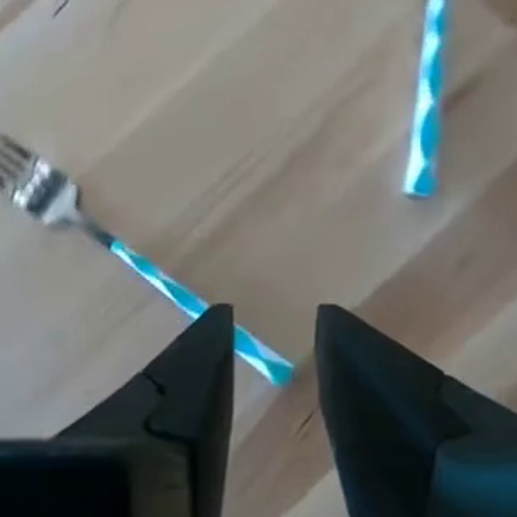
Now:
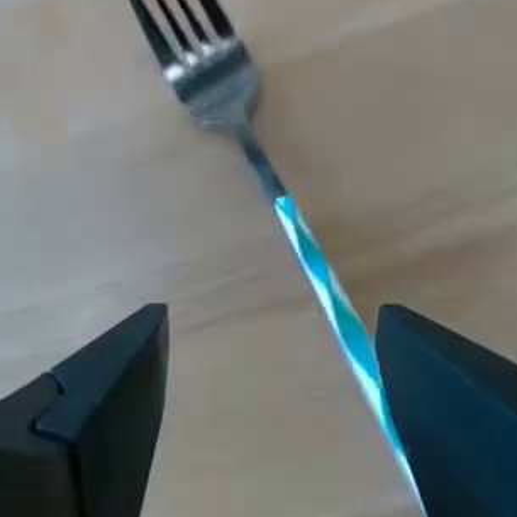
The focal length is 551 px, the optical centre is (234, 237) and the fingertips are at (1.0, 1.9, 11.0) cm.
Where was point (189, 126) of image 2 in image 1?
[47, 231]
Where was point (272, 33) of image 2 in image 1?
[73, 157]
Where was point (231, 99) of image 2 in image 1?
[63, 201]
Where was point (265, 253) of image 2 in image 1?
[118, 281]
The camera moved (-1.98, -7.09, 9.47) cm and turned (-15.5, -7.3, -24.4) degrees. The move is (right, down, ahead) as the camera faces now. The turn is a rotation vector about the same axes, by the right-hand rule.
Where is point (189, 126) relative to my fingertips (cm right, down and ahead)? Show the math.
Same point in image 1: (47, 231)
Lens distortion: small
Corrected for the turn = (47, 231) rotated by (15.5, 7.3, 24.4) degrees = (164, 19)
Shift in y = 19 - 126 = -107 px
Pixels from centre = 19 - 237 = -218 px
Depth = (focal length × move down - pixels from centre × move ahead) / shift = (551 × (-7.09) - (-218) × 9.47) / (-107) = (-3906.59 - (-2064.46)) / (-107) = -1842.13 / (-107) = 17.2 cm
Right of the camera = (x - centre x) × depth / focal length = (189 - 234) × 17.2 / 551 = -1.4 cm
Down from the camera = (y - centre y) × depth / focal length = (126 - 237) × 17.2 / 551 = -3.5 cm
Offset = (right, down, depth) - fingertips = (-1.4, -3.5, 17.2) - (1.0, 1.9, 11.0) = (-2.4, -5.4, 6.2) cm
Is that point where the fingertips would close? no
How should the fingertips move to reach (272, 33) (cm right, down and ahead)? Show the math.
Same point in image 1: (73, 157)
Lens distortion: small
Corrected for the turn = (73, 157) rotated by (15.5, 7.3, 24.4) degrees = (217, -48)
Shift in y = -48 - 33 = -81 px
Pixels from centre = -48 - 237 = -285 px
Depth = (focal length × move down - pixels from centre × move ahead) / shift = (551 × (-7.09) - (-285) × 9.47) / (-81) = (-3906.59 - (-2698.95)) / (-81) = -1207.64 / (-81) = 14.9 cm
Right of the camera = (x - centre x) × depth / focal length = (272 - 234) × 14.9 / 551 = 1.0 cm
Down from the camera = (y - centre y) × depth / focal length = (33 - 237) × 14.9 / 551 = -5.5 cm
Offset = (right, down, depth) - fingertips = (1.0, -5.5, 14.9) - (1.0, 1.9, 11.0) = (0.0, -7.4, 3.9) cm
Is that point where the fingertips would close? no
